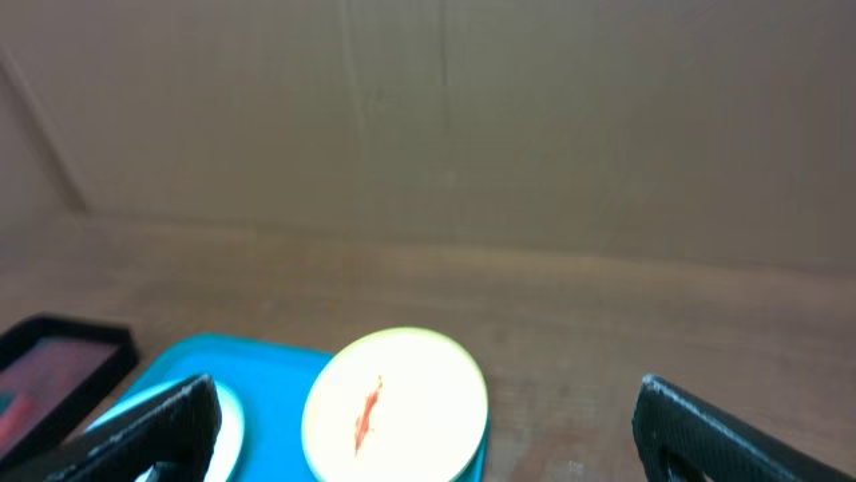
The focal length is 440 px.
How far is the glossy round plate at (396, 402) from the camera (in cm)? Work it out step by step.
True span ≈ 18.8 cm
Edges: (306, 405), (487, 405)
Span in the image = 487 − 306 = 181 px
Depth = focal length × true span / span in the image = 440 × 18.8 / 181 = 45.7 cm
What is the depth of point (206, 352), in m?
0.564
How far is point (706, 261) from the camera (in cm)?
61.1
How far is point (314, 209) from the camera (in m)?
0.756
